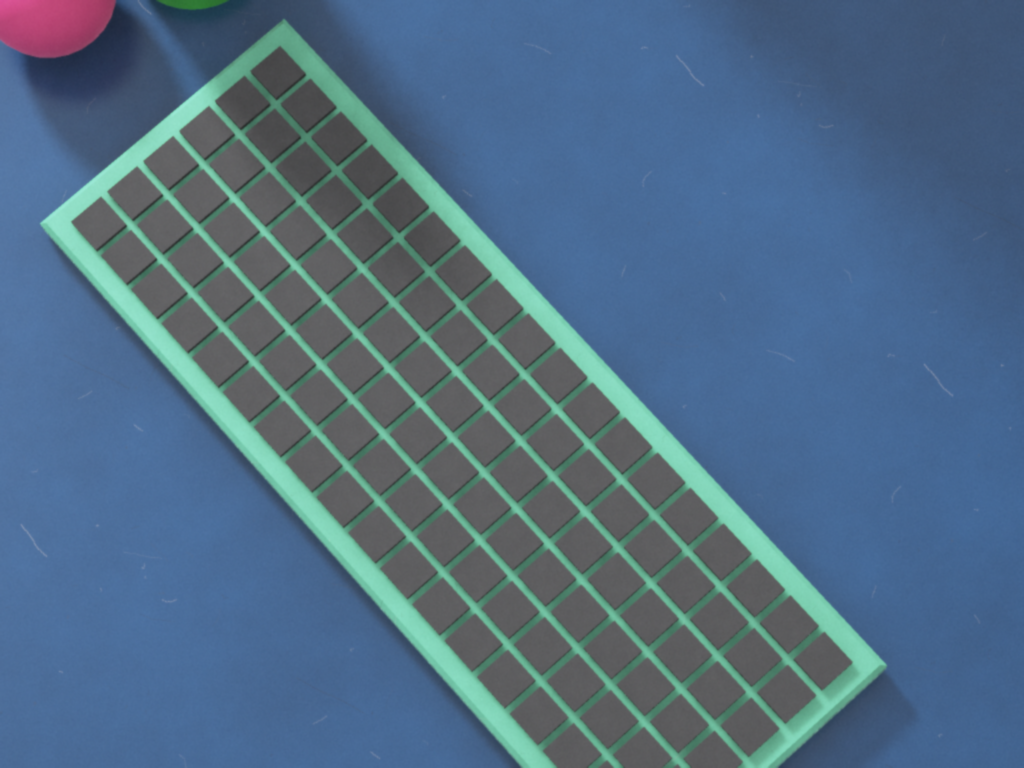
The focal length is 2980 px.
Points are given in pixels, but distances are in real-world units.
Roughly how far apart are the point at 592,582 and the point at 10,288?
10.53 inches

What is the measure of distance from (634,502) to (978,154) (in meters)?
0.203

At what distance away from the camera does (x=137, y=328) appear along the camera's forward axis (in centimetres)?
118.7

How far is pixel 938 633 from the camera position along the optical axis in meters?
1.157

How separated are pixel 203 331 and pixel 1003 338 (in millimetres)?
318

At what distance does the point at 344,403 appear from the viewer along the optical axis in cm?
117.5

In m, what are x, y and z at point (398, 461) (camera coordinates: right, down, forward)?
(-0.044, 0.030, 1.165)

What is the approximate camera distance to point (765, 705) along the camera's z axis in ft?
3.737

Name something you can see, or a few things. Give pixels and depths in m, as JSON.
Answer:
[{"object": "keyboard", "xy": [454, 434], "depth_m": 1.170}]

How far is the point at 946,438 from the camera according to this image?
117.5cm

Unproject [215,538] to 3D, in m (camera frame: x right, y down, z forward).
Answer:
(-0.117, 0.061, 1.178)

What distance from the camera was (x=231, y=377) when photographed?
3.870 feet

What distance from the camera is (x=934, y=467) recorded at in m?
1.173

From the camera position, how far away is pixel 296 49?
3.976 feet

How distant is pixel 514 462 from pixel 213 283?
141mm

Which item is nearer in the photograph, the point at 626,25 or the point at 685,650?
the point at 685,650
